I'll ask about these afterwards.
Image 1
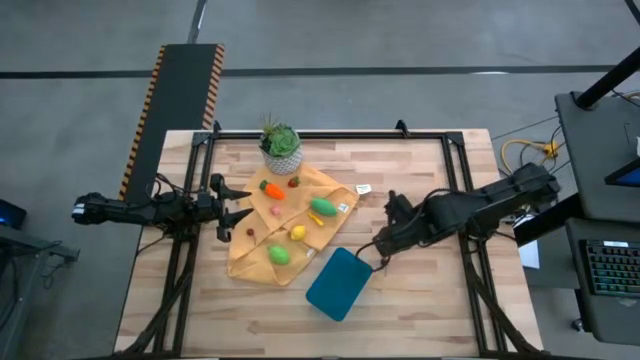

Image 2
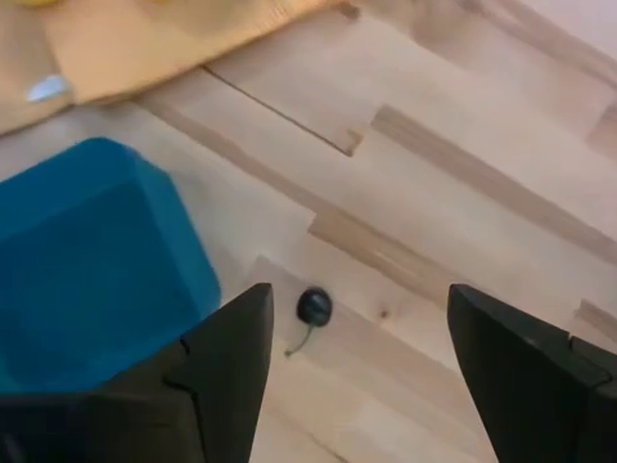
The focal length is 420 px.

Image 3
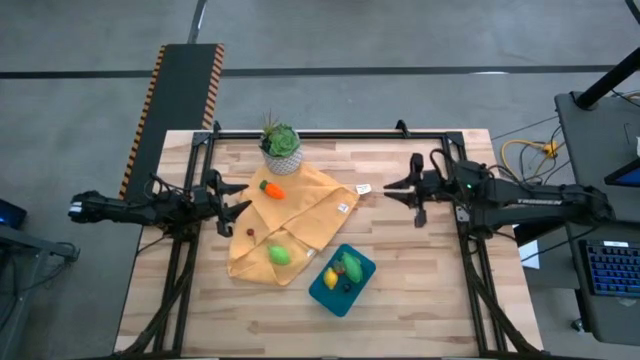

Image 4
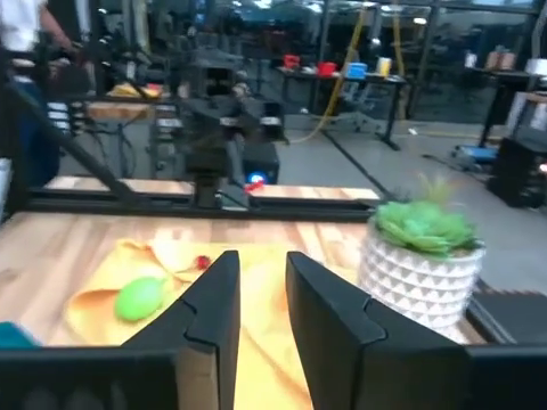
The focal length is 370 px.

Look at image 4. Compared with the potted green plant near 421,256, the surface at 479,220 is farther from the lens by 103.4 inches.
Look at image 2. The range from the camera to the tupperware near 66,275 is 11.6 inches.
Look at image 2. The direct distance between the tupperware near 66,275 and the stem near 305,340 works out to 6.7 inches.
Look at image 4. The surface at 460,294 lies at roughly 17.7 inches from the camera.
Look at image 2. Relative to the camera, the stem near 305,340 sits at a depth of 11.1 inches.
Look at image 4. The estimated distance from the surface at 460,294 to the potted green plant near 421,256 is 3.0 inches.
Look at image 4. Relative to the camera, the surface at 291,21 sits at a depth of 167.1 inches.
